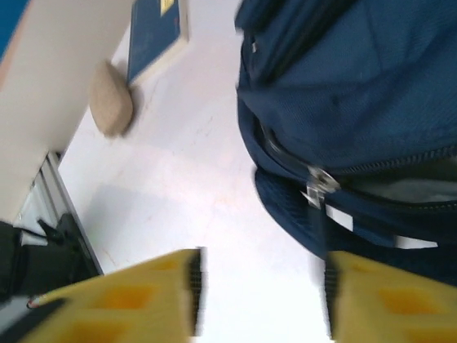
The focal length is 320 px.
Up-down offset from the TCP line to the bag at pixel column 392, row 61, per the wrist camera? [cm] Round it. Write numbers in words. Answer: up: four centimetres
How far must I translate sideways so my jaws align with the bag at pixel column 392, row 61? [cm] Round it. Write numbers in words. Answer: right: six centimetres
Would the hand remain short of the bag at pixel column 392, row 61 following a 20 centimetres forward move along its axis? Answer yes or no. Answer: no
